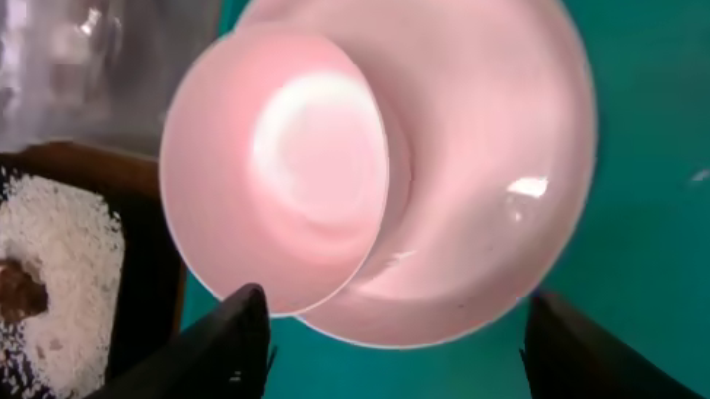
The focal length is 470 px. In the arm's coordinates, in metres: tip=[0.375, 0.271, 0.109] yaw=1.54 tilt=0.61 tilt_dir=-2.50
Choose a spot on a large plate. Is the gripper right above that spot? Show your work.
Large plate: pixel (480, 96)
Going straight down, the gripper lands at: (499, 234)
Gap right in the image ≈ -0.008 m
Gap up in the image ≈ 0.057 m
Image right, in the arm's axes = (cos(yaw), sin(yaw)) = (cos(1.54), sin(1.54)) = (0.031, 1.000)
Image up, in the arm's axes = (-sin(yaw), cos(yaw)) = (-1.000, 0.031)
Move = gap right · image right + gap up · image up = -0.008 · (0.031, 1.000) + 0.057 · (-1.000, 0.031) = (-0.057, -0.006) m
Goal = tip + move = (0.375, 0.271) + (-0.057, -0.006) = (0.318, 0.265) m
Length of the move = √((-0.057)² + (-0.006)²) = 0.057 m
Lined up (within 0.02 m)? 0.057 ≥ 0.02, so no
